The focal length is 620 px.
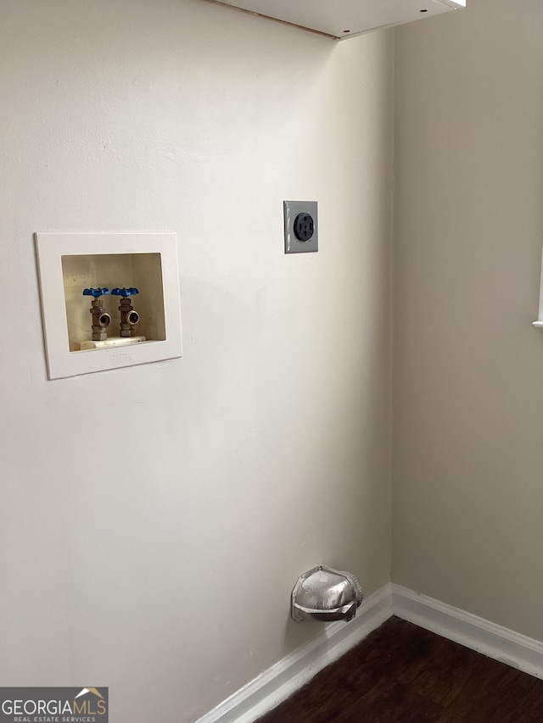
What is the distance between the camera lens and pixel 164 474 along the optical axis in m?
1.25

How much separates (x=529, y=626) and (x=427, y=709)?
0.36 m

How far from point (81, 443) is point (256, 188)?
2.13 feet

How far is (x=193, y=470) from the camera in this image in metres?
1.30

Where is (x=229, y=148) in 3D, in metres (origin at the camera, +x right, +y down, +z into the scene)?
(-0.09, -0.44, 1.27)

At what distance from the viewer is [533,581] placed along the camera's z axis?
161cm

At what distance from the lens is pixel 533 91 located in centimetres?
142

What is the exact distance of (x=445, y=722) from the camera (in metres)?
1.46

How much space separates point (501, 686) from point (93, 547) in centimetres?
113

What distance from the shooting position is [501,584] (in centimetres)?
168

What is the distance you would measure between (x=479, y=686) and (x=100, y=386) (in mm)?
1238

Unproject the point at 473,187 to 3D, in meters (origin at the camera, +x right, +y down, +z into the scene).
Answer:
(0.51, -0.44, 1.56)

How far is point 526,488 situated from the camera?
5.23 ft

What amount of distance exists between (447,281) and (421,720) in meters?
1.09

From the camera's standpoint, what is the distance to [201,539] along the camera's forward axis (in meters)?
1.34

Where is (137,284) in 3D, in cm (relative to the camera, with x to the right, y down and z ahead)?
(-27, -15, 123)

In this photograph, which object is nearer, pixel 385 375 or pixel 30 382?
pixel 30 382

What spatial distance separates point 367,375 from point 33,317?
3.24 feet

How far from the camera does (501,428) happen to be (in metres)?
1.61

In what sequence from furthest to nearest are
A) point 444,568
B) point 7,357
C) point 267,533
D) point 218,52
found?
point 444,568 → point 267,533 → point 218,52 → point 7,357

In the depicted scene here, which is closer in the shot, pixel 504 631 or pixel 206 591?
pixel 206 591

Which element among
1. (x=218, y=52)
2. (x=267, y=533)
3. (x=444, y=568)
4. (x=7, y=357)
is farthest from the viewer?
(x=444, y=568)
